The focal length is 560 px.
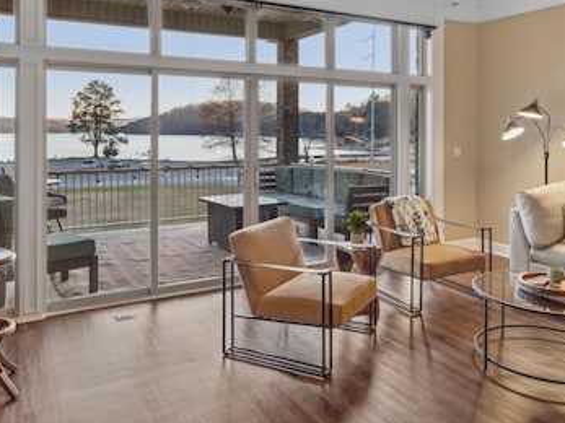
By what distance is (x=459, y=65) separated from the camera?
6361mm

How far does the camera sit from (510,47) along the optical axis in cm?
605

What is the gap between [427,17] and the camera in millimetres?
6020

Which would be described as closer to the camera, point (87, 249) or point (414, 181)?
point (87, 249)

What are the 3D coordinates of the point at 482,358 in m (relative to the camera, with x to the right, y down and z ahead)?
(1.29, 0.94, 3.61)

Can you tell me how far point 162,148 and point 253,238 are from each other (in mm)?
1644

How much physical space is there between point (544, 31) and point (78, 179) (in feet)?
15.7

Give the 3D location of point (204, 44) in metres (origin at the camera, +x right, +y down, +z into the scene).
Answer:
(-0.69, -1.50, 5.02)

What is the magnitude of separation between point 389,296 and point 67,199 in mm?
2814

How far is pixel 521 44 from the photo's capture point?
5.92 meters

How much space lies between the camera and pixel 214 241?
18.1 ft

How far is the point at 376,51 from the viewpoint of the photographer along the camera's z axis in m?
5.97

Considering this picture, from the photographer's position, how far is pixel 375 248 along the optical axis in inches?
174

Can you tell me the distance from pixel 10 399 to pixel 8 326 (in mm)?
394

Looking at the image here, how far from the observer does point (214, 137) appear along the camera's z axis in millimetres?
5206

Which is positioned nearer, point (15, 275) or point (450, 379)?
point (450, 379)

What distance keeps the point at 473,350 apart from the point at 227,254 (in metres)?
2.57

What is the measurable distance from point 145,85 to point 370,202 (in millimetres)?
2707

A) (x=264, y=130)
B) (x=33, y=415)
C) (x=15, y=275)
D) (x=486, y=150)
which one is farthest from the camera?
(x=486, y=150)

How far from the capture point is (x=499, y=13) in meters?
6.14

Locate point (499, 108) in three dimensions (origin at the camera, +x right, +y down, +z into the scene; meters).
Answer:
(2.49, -1.19, 6.26)

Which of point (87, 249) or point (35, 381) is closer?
point (35, 381)

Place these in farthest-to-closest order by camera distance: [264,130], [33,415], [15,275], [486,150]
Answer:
1. [486,150]
2. [264,130]
3. [15,275]
4. [33,415]
